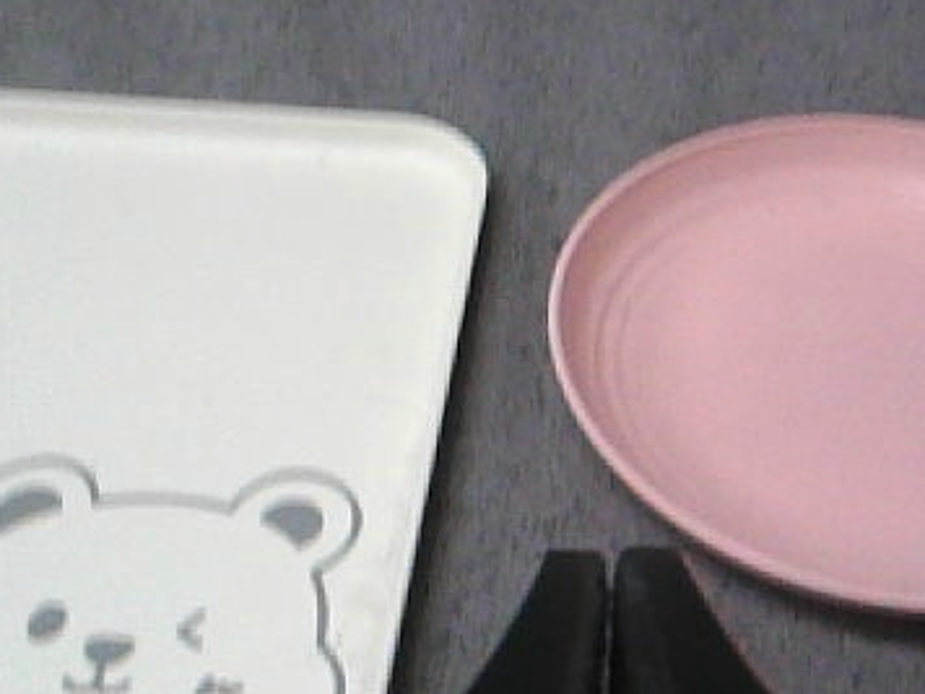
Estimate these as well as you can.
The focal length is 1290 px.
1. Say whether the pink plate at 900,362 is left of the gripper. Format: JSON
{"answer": false}
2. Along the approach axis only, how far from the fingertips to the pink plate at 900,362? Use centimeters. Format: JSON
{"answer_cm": 26.2}
